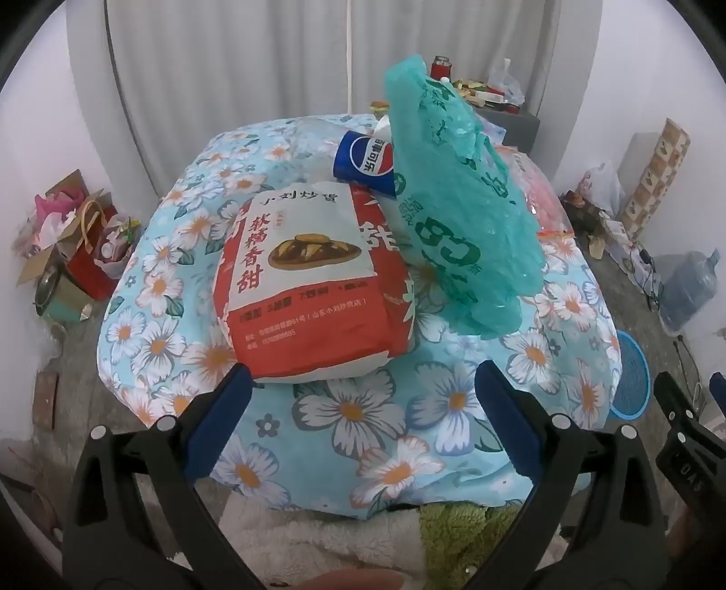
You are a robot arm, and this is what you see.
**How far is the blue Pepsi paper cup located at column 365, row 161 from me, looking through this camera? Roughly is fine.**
It's about 28 cm away.

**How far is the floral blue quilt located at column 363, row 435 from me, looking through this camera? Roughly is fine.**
It's about 16 cm away.

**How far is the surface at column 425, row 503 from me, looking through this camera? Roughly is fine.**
It's about 16 cm away.

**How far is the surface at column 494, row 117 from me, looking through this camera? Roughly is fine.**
It's about 91 cm away.

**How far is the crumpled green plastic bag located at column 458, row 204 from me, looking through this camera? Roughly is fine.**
It's about 13 cm away.

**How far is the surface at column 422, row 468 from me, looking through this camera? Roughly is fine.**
It's about 16 cm away.

